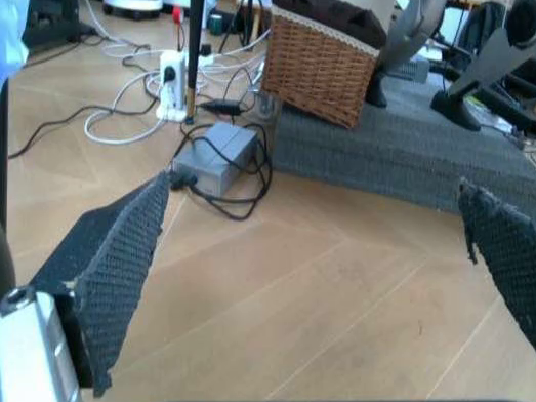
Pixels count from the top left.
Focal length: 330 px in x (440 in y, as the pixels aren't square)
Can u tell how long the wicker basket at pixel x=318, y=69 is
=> About 0.279 m
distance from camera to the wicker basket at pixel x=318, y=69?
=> About 0.901 m
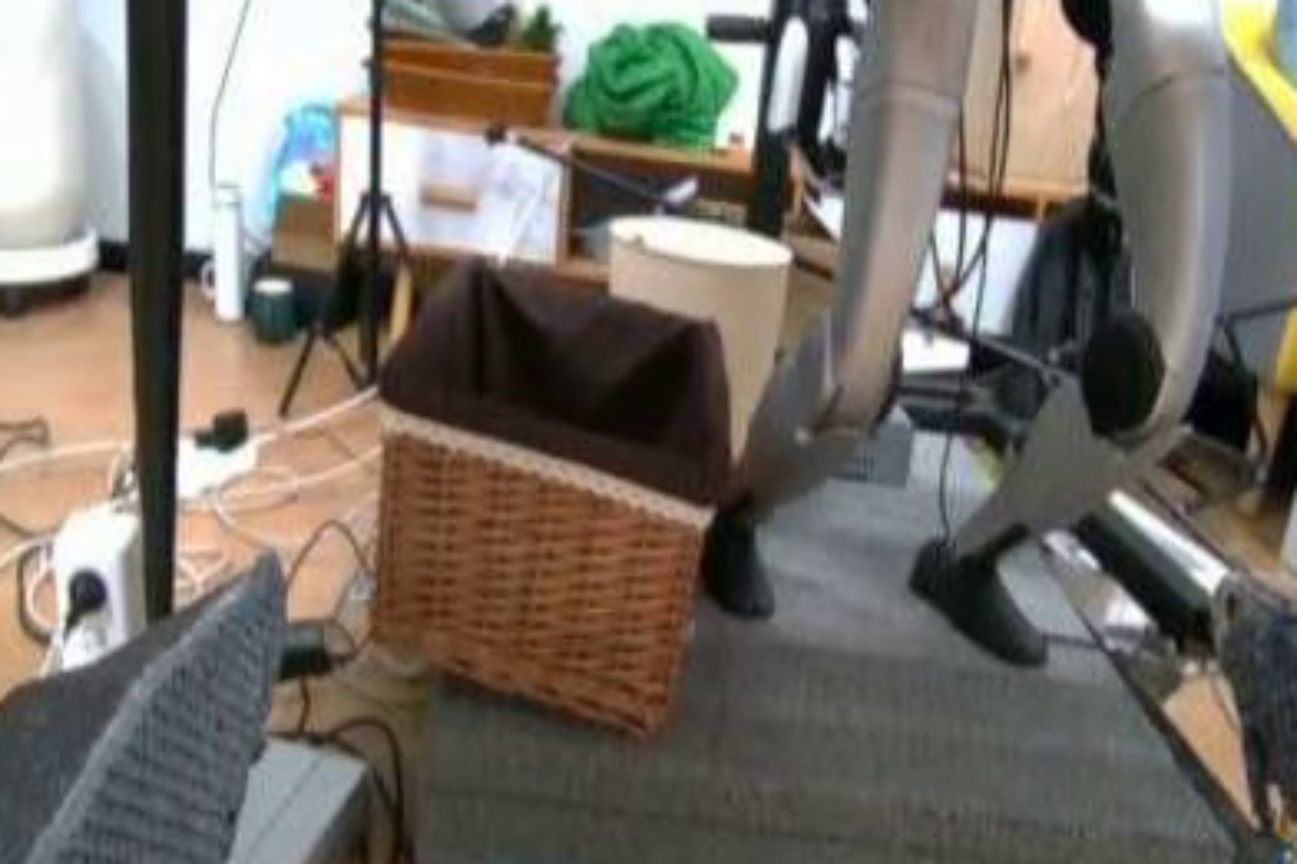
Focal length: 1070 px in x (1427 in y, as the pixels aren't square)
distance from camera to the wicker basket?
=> About 0.967 m
